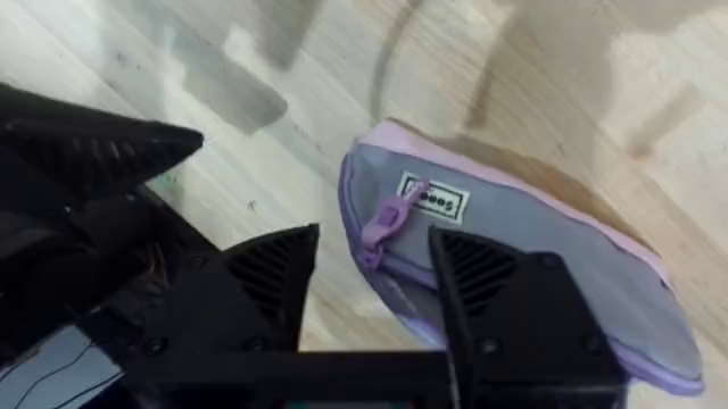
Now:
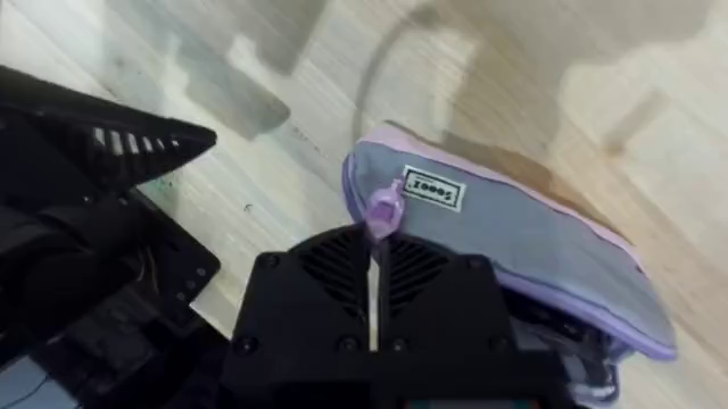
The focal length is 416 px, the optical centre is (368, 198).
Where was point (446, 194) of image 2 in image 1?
[447, 204]
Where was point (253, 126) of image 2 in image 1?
[251, 121]
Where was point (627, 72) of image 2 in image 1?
[658, 65]
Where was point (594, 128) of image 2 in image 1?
[617, 129]
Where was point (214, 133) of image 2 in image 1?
[200, 135]
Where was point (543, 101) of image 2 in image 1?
[560, 98]
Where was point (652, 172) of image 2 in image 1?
[683, 177]
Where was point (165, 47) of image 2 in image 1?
[161, 39]
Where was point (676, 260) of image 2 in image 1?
[707, 273]
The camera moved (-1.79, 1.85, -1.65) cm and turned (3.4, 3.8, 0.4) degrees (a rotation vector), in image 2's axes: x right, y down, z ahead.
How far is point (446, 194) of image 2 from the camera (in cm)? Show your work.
In image 1: (447, 204)
Lens distortion: small
Without the rotation = (447, 204) rotated by (-3.4, -3.8, -0.4) degrees = (419, 228)
Parallax in y = 228 − 194 = 34 px
Pixels from centre = 228 − 198 = 30 px
Depth = (focal length × move down − pixels from centre × move ahead) ÷ parallax = (416 × 1.85 − 30 × (-1.65)) ÷ 34 = (769.6 − (-49.5)) ÷ 34 = 819.1 ÷ 34 = 24.1 cm
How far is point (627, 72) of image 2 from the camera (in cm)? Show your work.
In image 1: (658, 65)
Lens distortion: small
Without the rotation = (658, 65) rotated by (-3.4, -3.8, -0.4) degrees = (614, 95)
Parallax in y = 95 − 72 = 23 px
Pixels from centre = 95 − 198 = -103 px
Depth = (focal length × move down − pixels from centre × move ahead) ÷ parallax = (416 × 1.85 − (-103) × (-1.65)) ÷ 23 = (769.6 − 169.95) ÷ 23 = 599.65 ÷ 23 = 26.1 cm
